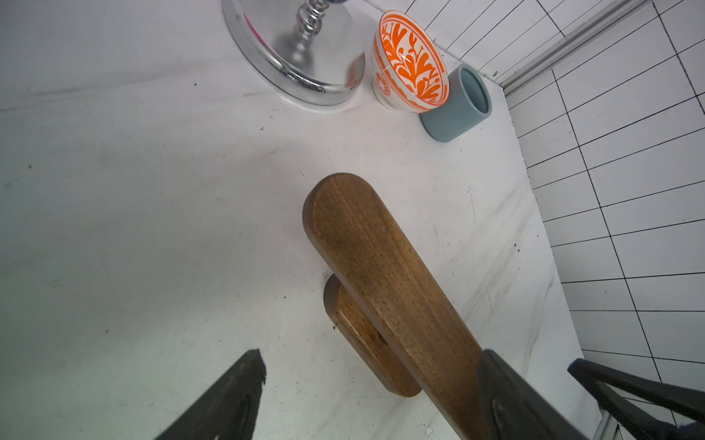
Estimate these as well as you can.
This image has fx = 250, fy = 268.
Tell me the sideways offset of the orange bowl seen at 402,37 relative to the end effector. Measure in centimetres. right by 4.8 cm
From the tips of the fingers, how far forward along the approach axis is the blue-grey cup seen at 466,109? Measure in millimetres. 285 mm
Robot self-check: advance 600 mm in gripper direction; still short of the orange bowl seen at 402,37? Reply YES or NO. NO
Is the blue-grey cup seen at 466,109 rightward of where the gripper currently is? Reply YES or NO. YES
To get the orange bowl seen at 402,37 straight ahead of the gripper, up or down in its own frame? up
